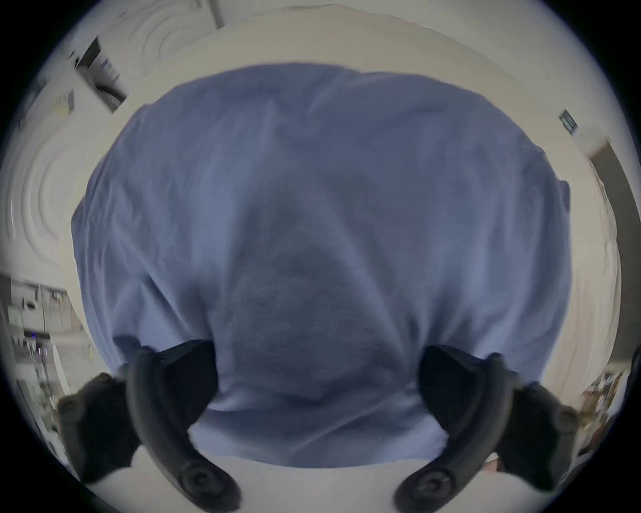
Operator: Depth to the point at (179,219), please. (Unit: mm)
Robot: 87 millimeters.
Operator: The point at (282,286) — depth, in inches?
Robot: 3.3 inches.
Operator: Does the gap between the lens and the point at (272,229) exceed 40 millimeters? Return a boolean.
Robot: True
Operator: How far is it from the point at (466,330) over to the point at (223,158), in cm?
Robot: 16.6 centimeters.
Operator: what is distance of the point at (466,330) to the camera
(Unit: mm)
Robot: 78 millimeters.
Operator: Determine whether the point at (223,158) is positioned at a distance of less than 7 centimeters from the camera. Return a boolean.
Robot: False
